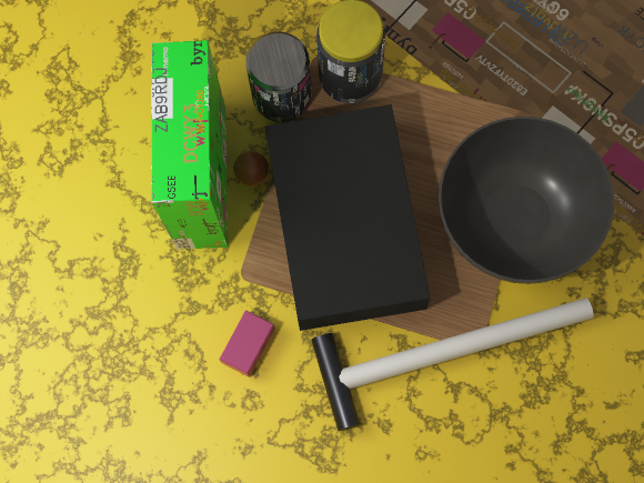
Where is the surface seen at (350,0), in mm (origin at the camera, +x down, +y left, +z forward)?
(-276, -32, 1365)

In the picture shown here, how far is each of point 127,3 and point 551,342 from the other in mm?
680

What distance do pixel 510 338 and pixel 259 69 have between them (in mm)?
424

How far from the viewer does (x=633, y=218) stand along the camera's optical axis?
2105mm

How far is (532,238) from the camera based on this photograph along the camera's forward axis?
4.679 feet

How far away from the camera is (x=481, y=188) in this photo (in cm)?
143.9

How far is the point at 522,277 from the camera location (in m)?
1.380

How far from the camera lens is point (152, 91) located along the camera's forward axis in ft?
4.192

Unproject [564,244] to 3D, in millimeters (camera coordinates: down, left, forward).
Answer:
(4, -285, 1410)

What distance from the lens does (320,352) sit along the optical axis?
1377mm

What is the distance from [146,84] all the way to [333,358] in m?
0.424

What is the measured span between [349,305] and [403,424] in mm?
155

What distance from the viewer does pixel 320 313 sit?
1.348 meters

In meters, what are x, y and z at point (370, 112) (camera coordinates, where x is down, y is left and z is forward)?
(-0.152, -0.057, 1.409)

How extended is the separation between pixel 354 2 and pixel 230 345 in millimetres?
419

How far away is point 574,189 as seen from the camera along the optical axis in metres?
1.420

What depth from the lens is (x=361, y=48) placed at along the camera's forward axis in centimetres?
135.0

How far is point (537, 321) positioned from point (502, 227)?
4.91 inches
